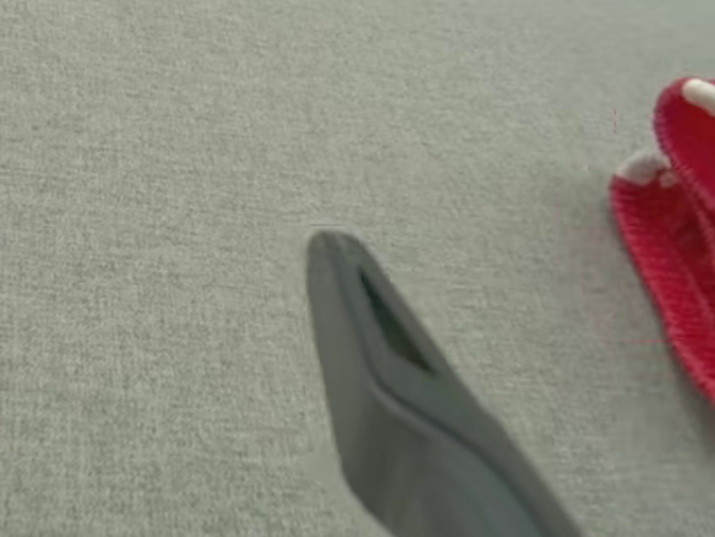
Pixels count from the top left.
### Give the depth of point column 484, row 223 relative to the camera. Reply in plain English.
From the lens, point column 484, row 223 is about 27.4 cm away.

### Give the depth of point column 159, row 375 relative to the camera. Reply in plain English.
From the lens, point column 159, row 375 is about 19.1 cm away.

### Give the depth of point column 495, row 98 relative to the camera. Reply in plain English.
From the lens, point column 495, row 98 is about 33.4 cm away.

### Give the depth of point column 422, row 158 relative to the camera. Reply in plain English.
From the lens, point column 422, row 158 is about 28.8 cm away.

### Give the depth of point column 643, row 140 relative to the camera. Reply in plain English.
From the lens, point column 643, row 140 is about 34.7 cm away.

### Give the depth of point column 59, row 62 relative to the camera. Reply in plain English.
From the lens, point column 59, row 62 is about 25.6 cm away.

